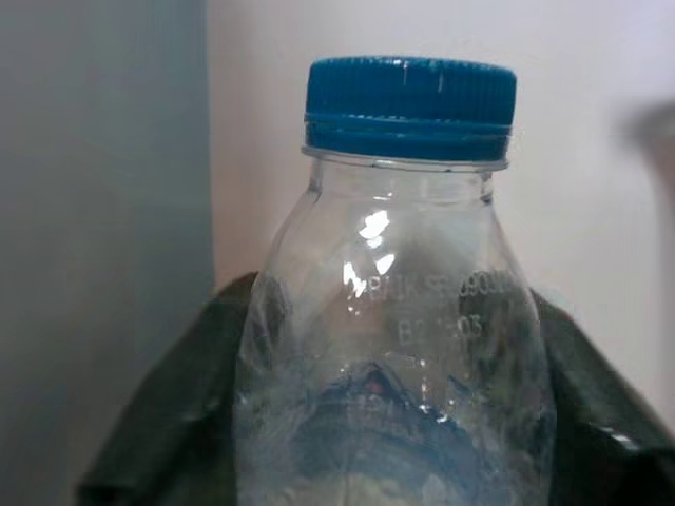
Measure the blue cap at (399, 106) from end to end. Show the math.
Actual span ~ 3.2 cm
Opposite edges: (307, 101), (512, 114)
Span in pixels = sqrt((512 - 307)**2 + (114 - 101)**2) = 205 px
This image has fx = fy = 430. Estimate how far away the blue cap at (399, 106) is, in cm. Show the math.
Depth = focal length * actual span / span in pixels = 430 * 3.2 / 205 = 6.7 cm
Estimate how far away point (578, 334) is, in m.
0.073
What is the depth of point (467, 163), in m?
0.065
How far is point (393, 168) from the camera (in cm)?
6.9
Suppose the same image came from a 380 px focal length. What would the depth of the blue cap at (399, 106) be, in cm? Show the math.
Depth = focal length * actual span / span in pixels = 380 * 3.2 / 205 = 5.9 cm
